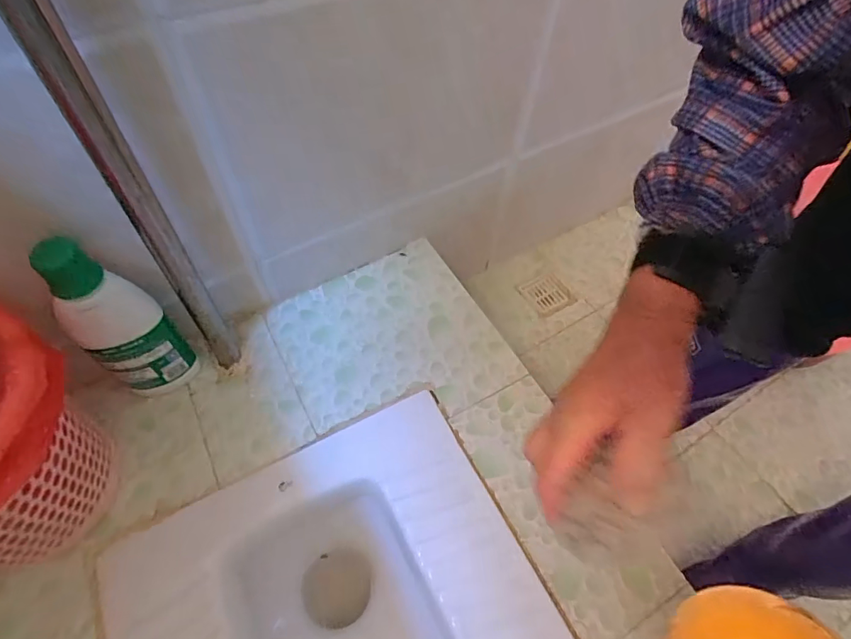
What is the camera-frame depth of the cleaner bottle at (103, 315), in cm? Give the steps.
Edges: (33, 247), (185, 381)
Real size parallel to the image plane: about 22.6 cm
Apparent size = sqrt((185 - 33)^2 + (381 - 247)^2) = 203 px
Focal length: about 460 px
Depth = focal length * real size / apparent size = 460 * 22.6 / 203 = 51.2 cm
